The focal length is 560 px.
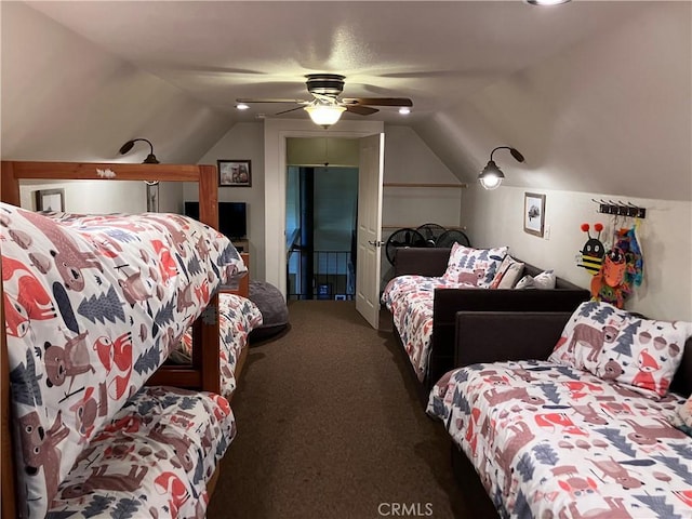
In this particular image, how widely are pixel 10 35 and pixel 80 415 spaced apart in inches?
63.0

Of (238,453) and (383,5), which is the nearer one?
(383,5)

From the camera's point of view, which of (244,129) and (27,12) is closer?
(27,12)

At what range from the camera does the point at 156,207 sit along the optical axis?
18.3 ft

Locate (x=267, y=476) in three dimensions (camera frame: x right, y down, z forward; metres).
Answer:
(-0.42, 1.15, 3.01)

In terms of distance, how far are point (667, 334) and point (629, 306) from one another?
610mm

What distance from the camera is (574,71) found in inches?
104

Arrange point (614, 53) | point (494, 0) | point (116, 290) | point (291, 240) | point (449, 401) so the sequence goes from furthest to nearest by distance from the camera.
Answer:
point (291, 240) → point (449, 401) → point (614, 53) → point (494, 0) → point (116, 290)

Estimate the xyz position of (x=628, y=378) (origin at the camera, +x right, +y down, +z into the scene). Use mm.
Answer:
(1318, 557, 2631)

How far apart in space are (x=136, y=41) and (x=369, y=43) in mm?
1039

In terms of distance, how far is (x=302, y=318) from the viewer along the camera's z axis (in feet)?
19.7

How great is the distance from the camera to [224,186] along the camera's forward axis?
6668 mm

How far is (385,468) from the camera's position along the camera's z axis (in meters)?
3.09

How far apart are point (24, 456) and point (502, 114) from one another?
3.61 m

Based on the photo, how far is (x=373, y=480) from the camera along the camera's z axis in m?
2.97

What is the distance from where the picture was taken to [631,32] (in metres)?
2.10

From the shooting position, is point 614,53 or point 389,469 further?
point 389,469

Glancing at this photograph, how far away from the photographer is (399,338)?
5094mm

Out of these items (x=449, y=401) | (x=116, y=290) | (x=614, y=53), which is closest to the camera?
(x=116, y=290)

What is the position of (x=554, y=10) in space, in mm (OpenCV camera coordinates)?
(740, -886, 2006)

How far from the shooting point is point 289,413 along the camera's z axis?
375 centimetres

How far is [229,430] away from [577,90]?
2.28 metres

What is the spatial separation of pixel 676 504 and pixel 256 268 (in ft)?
18.4
